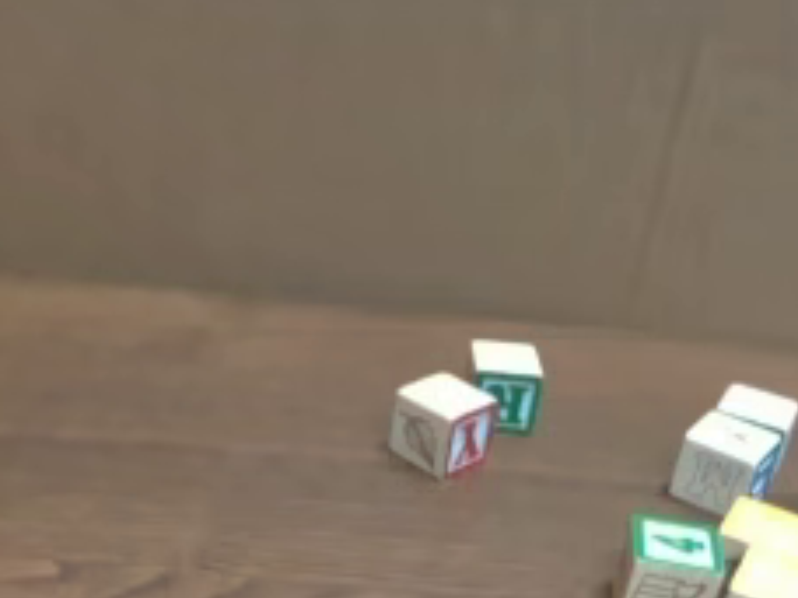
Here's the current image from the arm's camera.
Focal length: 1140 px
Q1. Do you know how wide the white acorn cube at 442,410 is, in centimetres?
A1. 4.2 cm.

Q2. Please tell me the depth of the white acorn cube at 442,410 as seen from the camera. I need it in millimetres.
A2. 460 mm.

